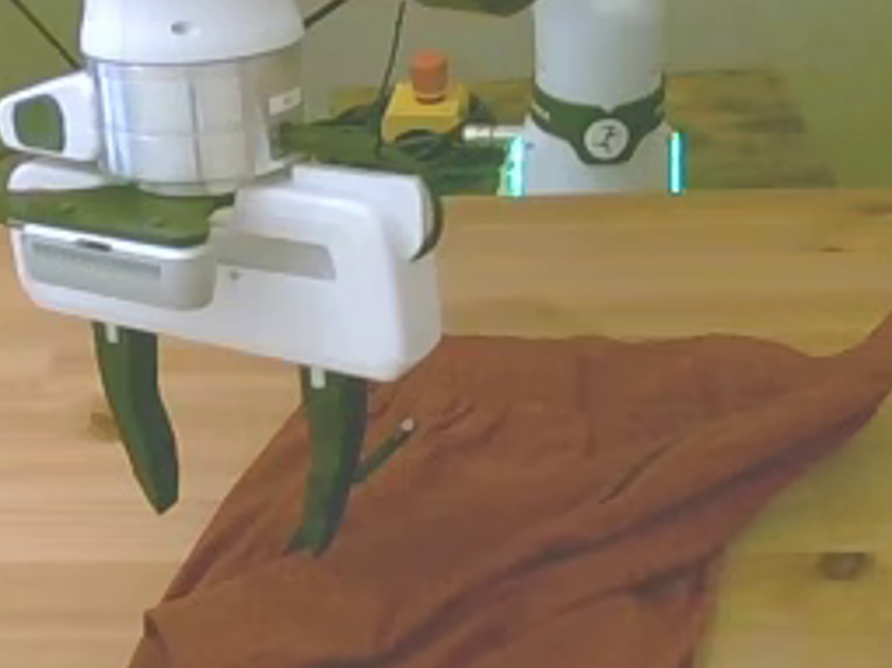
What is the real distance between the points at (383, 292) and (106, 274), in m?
0.139
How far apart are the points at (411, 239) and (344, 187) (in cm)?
3.2
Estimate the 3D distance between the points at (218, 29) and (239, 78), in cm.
2.0
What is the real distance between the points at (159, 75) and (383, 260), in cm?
10.7
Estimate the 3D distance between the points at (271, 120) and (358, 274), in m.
0.068
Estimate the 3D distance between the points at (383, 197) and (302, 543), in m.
0.169
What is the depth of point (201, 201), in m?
0.540
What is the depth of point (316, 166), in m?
0.534
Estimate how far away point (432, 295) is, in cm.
54.6
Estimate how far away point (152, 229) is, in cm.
57.4
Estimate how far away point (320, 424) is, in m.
0.571
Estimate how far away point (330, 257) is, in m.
0.532
